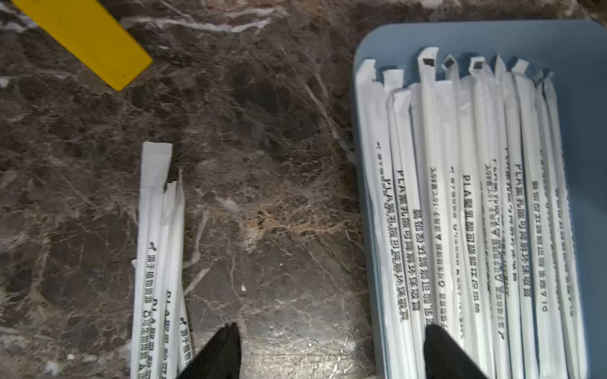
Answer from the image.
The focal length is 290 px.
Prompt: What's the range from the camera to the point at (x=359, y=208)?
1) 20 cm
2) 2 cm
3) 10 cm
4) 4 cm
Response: 1

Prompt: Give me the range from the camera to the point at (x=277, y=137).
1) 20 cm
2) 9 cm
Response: 1

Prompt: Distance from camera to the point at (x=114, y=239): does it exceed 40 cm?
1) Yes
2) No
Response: 2

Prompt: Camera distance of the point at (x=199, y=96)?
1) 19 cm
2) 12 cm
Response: 1

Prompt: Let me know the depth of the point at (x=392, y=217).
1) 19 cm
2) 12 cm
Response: 1

